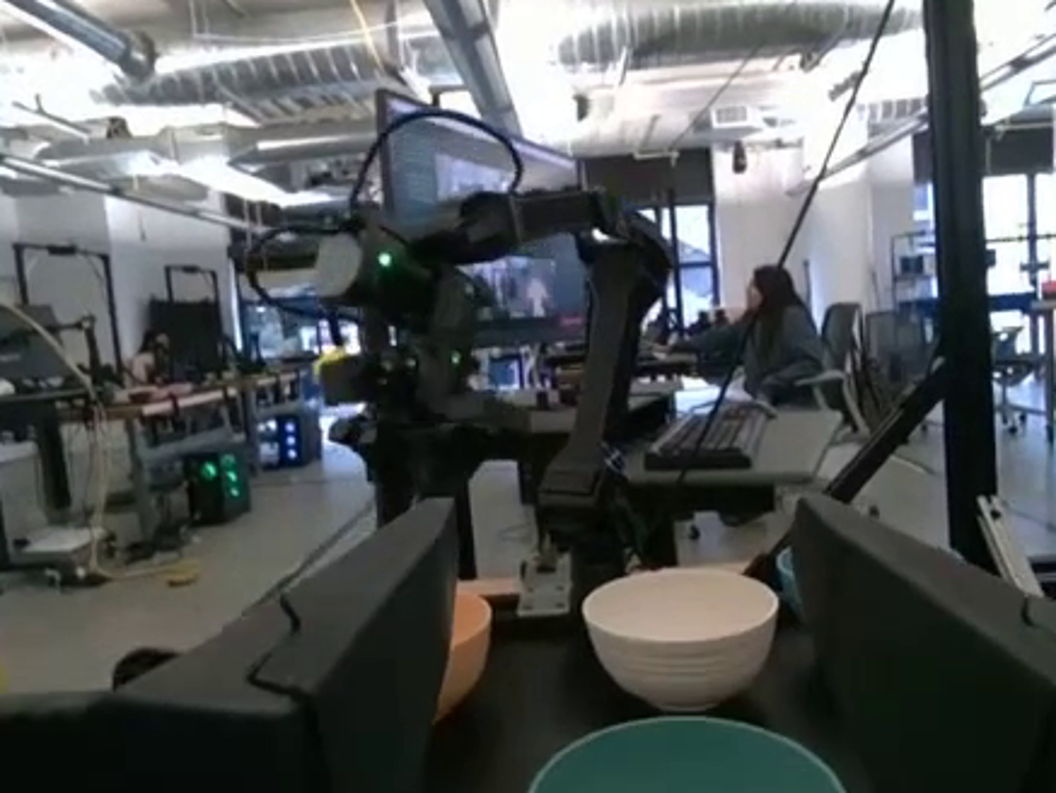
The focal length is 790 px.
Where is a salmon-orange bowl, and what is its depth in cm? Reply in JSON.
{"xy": [467, 663], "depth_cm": 58.1}
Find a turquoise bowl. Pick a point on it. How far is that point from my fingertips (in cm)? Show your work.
Where the fingertips would meet: pixel (629, 538), depth: about 11.0 cm
Turquoise bowl: pixel (665, 772), depth: about 43.1 cm
Forward = object depth - fingertip depth = 43.1 - 11.0 = 32.1 cm
Right of the fingertips: about 5.0 cm
Down from the fingertips: about 18.6 cm
Straight-line distance = sqrt(forward^2 + right^2 + down^2) = sqrt(32.1^2 + 5.0^2 + 18.6^2) = 37.4 cm
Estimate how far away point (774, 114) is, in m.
5.186
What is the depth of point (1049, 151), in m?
5.154
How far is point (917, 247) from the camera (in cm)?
490.7
